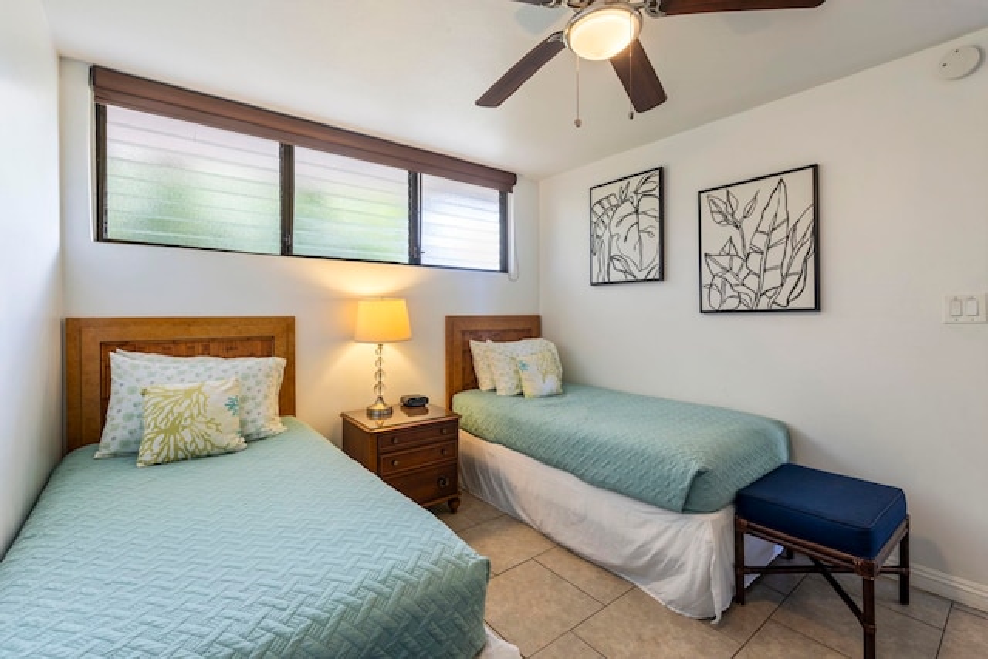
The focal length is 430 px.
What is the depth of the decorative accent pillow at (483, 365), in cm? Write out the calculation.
Opposite edges: (478, 340), (485, 391)
Real size ~ 37.5 cm
Apparent size = sqrt((485 - 478)**2 + (391 - 340)**2) = 51 px
Distance from the camera = focal length * real size / apparent size = 430 * 37.5 / 51 = 316.2 cm
